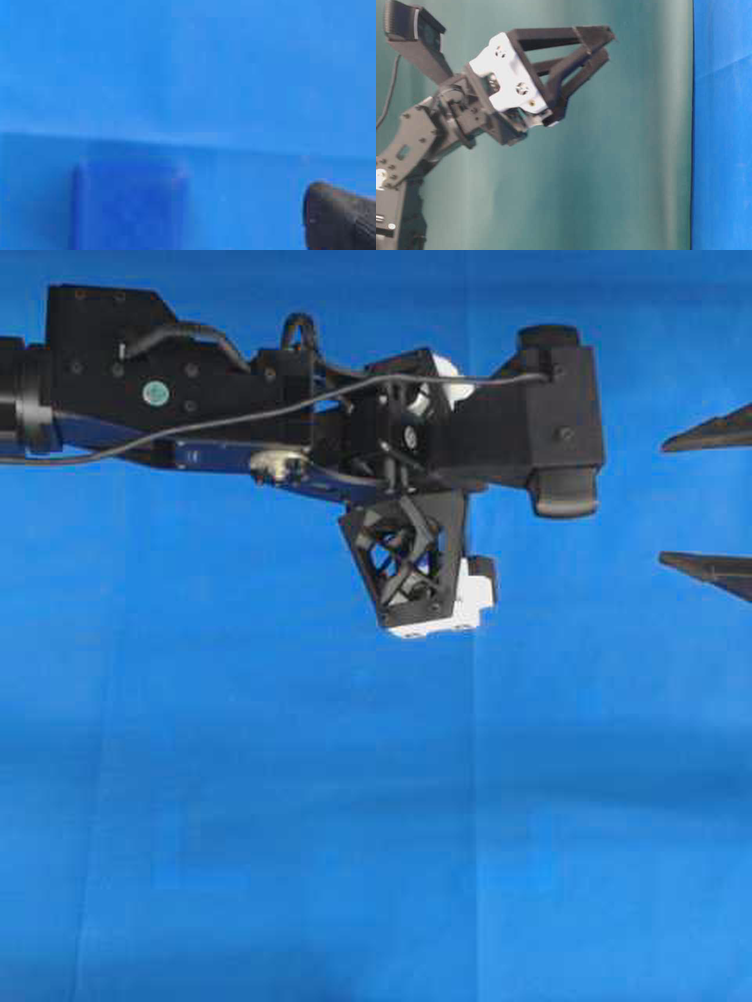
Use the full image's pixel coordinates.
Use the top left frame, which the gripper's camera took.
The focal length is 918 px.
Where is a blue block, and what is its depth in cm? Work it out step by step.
Location: (130, 223)
Edge pixels: (71, 218), (182, 223)
Size in pixels = √((182 − 71)² + (223 − 218)²) = 111 px
Physical size ≈ 3.7 cm
Distance from the camera = focal length × physical size ÷ size in pixels = 918 × 3.7 ÷ 111 = 30.6 cm
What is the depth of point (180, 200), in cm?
30.6
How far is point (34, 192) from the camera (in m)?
0.34
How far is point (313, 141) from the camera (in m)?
0.34
